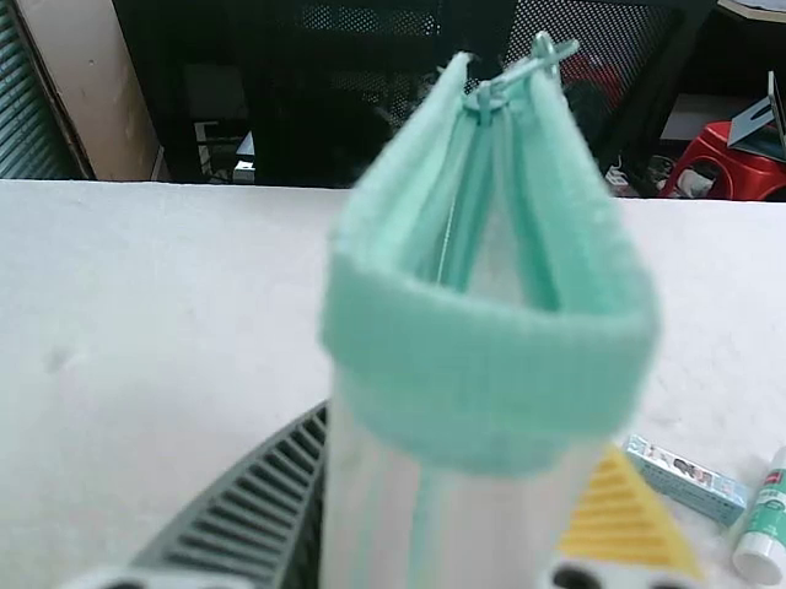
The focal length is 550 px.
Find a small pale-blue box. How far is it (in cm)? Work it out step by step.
Position in the image: (682, 480)
Edge pixels: (673, 498), (691, 463)
Apparent span = √((691 − 673)² + (498 − 463)²) = 39 px
True span ≈ 1.9 cm
Distance = focal length × true span / apparent span = 550 × 1.9 / 39 = 26.8 cm
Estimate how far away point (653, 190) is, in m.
1.705
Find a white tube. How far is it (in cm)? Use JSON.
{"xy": [762, 540], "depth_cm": 24.5}
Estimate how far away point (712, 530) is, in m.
0.266
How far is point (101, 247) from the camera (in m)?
0.385
